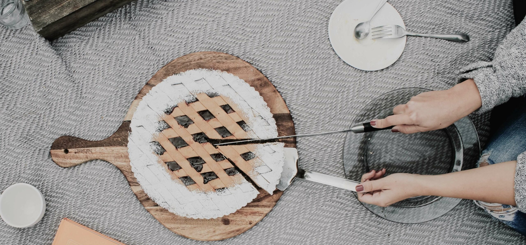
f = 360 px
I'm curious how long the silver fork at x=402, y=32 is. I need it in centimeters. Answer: Roughly 18.4 centimeters.
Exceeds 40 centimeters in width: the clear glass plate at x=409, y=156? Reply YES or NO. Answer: NO
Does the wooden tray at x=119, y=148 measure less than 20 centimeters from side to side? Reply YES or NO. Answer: NO
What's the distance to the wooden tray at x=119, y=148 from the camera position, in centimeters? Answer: It's roughly 69.0 centimeters from the lens.
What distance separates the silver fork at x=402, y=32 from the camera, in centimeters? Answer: Somewhere near 67.4 centimeters.
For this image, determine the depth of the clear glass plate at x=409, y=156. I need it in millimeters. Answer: Somewhere near 669 millimeters.
